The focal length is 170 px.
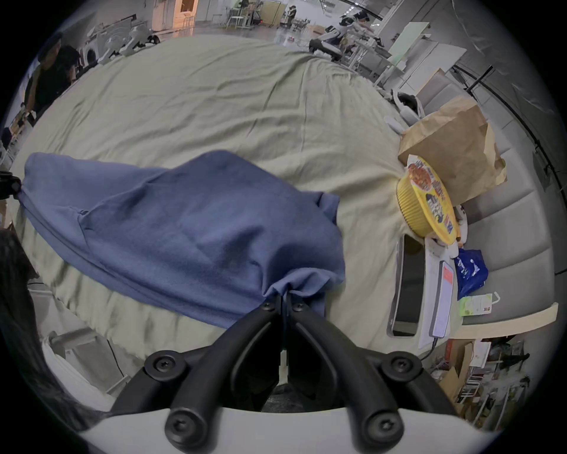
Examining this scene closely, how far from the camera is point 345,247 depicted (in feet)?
0.64

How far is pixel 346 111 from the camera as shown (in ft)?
1.05

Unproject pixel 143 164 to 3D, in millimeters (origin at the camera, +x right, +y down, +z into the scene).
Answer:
(-173, -78, 151)

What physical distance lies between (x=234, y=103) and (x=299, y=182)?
184 mm

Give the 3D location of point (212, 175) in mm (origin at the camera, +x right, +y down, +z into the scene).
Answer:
(-78, -57, 170)

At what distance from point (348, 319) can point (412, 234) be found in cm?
20.5

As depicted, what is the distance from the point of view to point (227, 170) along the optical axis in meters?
0.18

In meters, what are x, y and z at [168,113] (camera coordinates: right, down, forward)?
(-0.181, -0.180, 0.182)

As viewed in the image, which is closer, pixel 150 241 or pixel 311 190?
pixel 150 241

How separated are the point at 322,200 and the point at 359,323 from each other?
15.5 cm

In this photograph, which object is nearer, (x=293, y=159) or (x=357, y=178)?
(x=293, y=159)

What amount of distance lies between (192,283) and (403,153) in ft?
1.48

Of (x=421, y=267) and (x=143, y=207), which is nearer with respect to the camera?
(x=143, y=207)

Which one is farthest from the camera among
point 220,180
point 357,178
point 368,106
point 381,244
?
point 368,106

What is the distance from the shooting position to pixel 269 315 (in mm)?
81

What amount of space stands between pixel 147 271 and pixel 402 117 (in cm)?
85.3

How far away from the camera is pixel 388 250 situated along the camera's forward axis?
0.708ft

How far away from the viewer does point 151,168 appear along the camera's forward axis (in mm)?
150

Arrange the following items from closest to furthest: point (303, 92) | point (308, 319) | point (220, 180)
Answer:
1. point (308, 319)
2. point (220, 180)
3. point (303, 92)

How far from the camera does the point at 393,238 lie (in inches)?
8.96

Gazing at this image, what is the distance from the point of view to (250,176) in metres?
0.18

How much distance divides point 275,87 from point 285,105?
7.7 cm

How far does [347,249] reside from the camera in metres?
0.20
